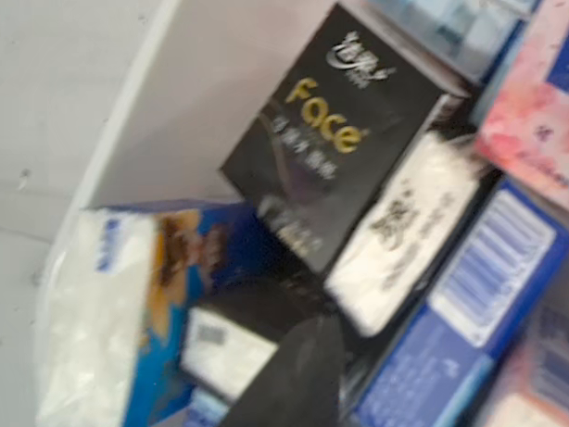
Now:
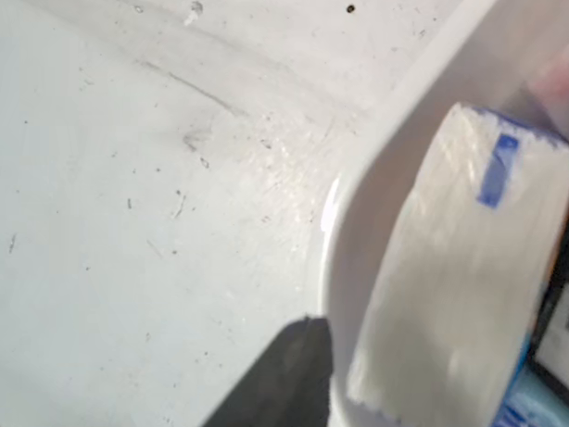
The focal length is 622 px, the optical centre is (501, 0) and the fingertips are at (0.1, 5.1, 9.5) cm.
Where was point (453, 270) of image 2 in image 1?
[77, 320]
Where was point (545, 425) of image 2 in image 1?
[203, 409]
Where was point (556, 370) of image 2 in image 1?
[194, 370]
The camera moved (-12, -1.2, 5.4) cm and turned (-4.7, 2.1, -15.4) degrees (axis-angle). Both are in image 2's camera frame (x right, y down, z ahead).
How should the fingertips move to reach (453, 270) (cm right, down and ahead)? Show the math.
In image 1: (77, 320)
Lens distortion: small
Corrected for the turn = (77, 320) rotated by (4.7, -2.1, 15.4) degrees = (-7, 142)
Parallax in x = -7 − 453 = -460 px
Pixels from centre = -7 − 501 = -508 px
Depth = (focal length × move right − pixels from centre × move ahead) / parallax = (622 × (-12) − (-508) × 5.4) / (-460) = (-7464 − (-2743.2)) / (-460) = -4720.8 / (-460) = 10.3 cm
Right of the camera ≈ -0.8 cm
Down from the camera ≈ 4.2 cm
From the fingertips = (right, down, depth) − fingertips = (-0.8, 4.2, 10.3) − (0.1, 5.1, 9.5) = (-0.9, -0.9, 0.8) cm
Between the fingers? maybe
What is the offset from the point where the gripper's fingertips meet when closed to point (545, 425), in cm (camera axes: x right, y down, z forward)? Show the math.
In image 1: (203, 409)
Lens distortion: small
Corrected for the turn = (203, 409) rotated by (4.7, -2.1, 15.4) degrees = (99, 255)
Parallax in x = 99 − 545 = -446 px
Pixels from centre = 99 − 501 = -402 px
Depth = (focal length × move right − pixels from centre × move ahead) / parallax = (622 × (-12) − (-402) × 5.4) / (-446) = (-7464 − (-2170.8)) / (-446) = -5293.2 / (-446) = 11.9 cm
Right of the camera ≈ 0.8 cm
Down from the camera ≈ 7.6 cm
From the fingertips = (right, down, depth) − fingertips = (0.8, 7.6, 11.9) − (0.1, 5.1, 9.5) = (0.7, 2.5, 2.4) cm
Between the fingers? no
